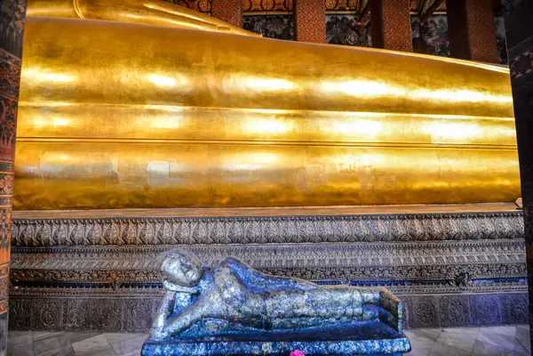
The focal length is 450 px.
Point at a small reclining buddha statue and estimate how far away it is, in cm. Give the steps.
Position in the image: (257, 301)
Opposite edges: (164, 297), (401, 310)
Size in pixels = sqrt((401 - 164)^2 + (310 - 297)^2) = 237 px
Real size ≈ 105.0 cm
Depth = focal length * real size / size in pixels = 450 * 105.0 / 237 = 199.4 cm
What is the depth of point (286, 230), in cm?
274.1
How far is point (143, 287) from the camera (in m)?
2.696
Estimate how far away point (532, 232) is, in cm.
170.4
